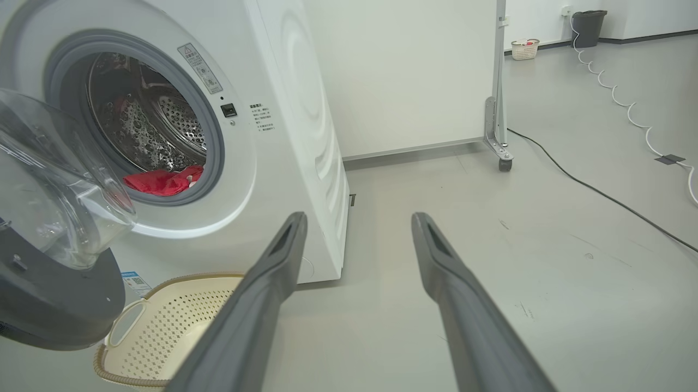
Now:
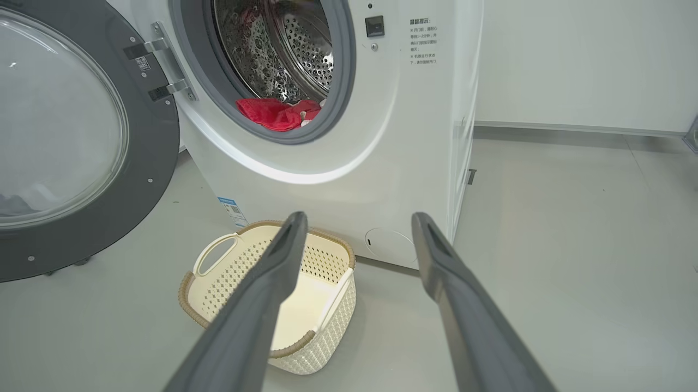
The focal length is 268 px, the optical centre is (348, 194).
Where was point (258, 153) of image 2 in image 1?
[152, 219]
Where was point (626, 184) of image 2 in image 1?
[455, 180]
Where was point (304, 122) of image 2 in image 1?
[191, 183]
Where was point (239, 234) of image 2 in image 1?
[146, 299]
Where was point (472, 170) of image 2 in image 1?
[352, 194]
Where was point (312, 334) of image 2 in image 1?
hidden
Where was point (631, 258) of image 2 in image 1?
[462, 229]
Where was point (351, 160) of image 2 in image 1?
[238, 206]
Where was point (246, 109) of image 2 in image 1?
[135, 183]
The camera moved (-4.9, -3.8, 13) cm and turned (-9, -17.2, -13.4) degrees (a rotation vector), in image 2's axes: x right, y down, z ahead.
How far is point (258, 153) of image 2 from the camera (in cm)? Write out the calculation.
In image 1: (152, 219)
Lens distortion: small
With the camera's turn undone = (152, 219) rotated by (9, 17.2, 13.4) degrees = (258, 145)
Parallax in y = 145 - 153 = -8 px, too small to triangulate
Estimated depth ≈ 51.8 cm
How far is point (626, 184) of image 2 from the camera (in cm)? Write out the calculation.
In image 1: (455, 180)
Lens distortion: too large to triangulate
Estimated depth ≈ 62.8 cm
